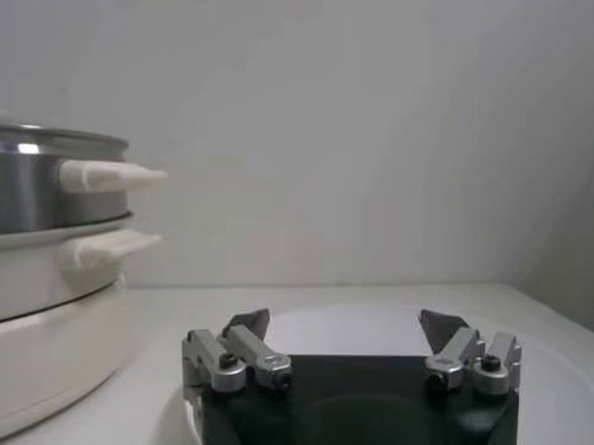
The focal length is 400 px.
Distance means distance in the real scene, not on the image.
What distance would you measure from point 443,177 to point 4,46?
73.2 cm

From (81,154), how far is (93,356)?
16.5cm

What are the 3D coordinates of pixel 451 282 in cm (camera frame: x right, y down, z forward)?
(27.7, 10.7, 68.7)

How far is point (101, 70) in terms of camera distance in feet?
2.13

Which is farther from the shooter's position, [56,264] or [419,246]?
[419,246]

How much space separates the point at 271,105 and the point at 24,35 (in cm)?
39.4

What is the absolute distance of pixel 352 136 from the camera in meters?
0.65

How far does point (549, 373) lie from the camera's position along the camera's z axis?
327 mm

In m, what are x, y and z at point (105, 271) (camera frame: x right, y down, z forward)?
(-0.163, 0.042, 0.351)

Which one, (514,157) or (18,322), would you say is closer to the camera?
(18,322)

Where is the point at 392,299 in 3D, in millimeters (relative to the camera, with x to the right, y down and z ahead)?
(148, 118, 601)

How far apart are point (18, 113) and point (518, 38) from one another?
0.82 metres

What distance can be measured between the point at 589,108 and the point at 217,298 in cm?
70.6

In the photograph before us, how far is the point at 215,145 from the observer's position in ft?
2.16

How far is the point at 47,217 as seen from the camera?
289mm

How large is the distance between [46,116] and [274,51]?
378 millimetres

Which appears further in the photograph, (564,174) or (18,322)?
(564,174)

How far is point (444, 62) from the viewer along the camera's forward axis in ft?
2.08

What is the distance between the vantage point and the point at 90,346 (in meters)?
0.33

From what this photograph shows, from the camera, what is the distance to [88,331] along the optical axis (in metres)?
0.33

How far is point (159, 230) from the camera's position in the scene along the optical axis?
0.68 m
